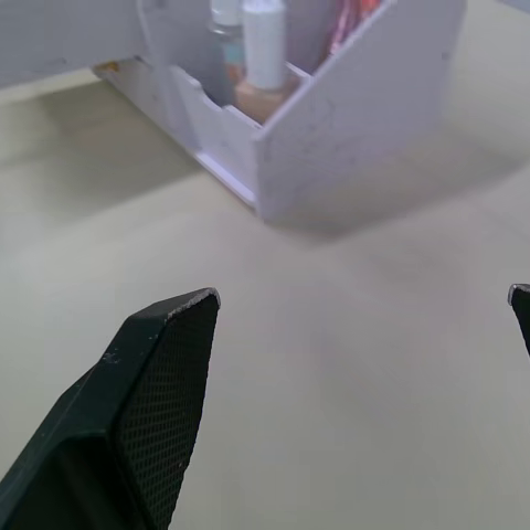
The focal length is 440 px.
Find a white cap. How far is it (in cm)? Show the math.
Pixel: (264, 76)
Endpoints: (245, 45), (285, 45)
Apparent span = 285 − 245 = 40 px
Actual span ≈ 2.4 cm
Depth = focal length × actual span / apparent span = 440 × 2.4 / 40 = 26.4 cm
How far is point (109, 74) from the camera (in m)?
0.365
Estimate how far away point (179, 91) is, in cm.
29.9
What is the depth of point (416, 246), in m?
0.289
